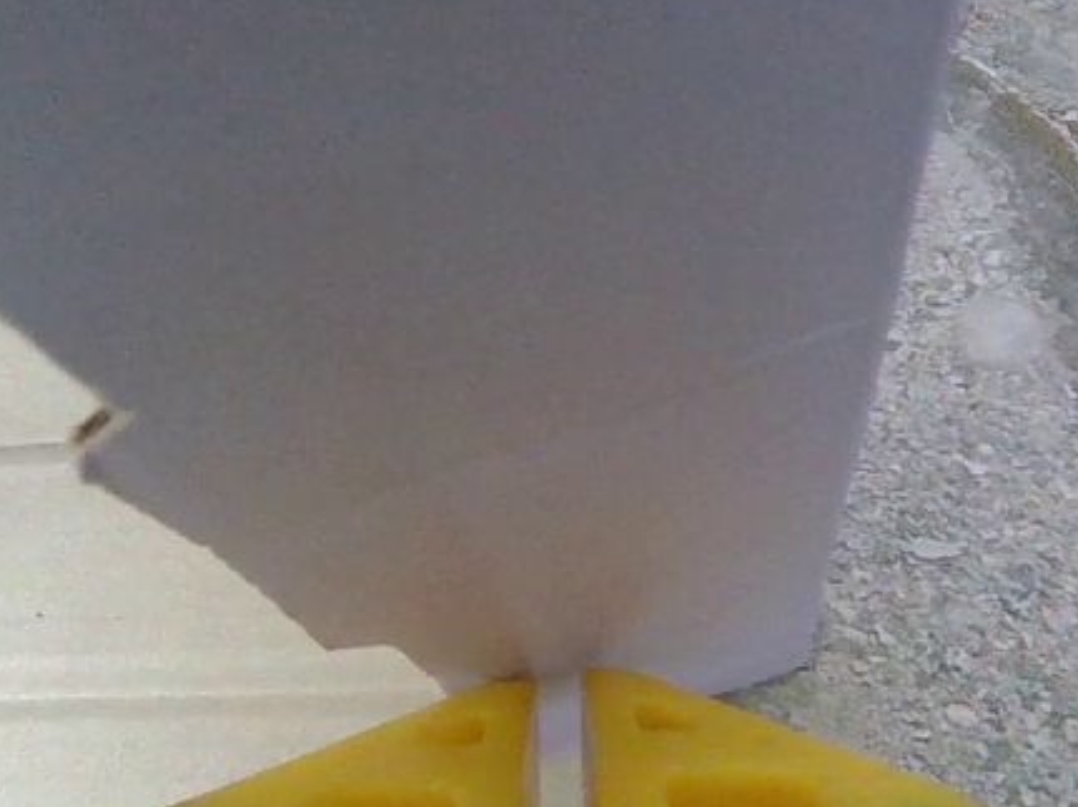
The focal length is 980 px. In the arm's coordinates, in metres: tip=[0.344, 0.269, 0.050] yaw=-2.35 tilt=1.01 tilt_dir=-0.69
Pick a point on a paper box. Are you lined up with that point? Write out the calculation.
Paper box: at (447, 176)
Where the gripper would land if lowered straight down: (567, 730)
Error right in the picture ≈ 0.004 m
Error up in the picture ≈ 0.015 m
Picture right, in the arm's axes = (cos(yaw), sin(yaw)) = (cos(-2.35), sin(-2.35)) = (-0.703, -0.711)
Picture up, in the arm's axes = (-sin(yaw), cos(yaw)) = (0.711, -0.703)
Move = error right · picture right + error up · picture up = 0.004 · (-0.703, -0.711) + 0.015 · (0.711, -0.703) = (0.008, -0.013) m
Goal = tip + move = (0.344, 0.269) + (0.008, -0.013) = (0.352, 0.256) m
Distance to move = √(0.008² + (-0.013)²) = 0.015 m
Lined up (within 0.02 m)? 0.015 < 0.02, so yes
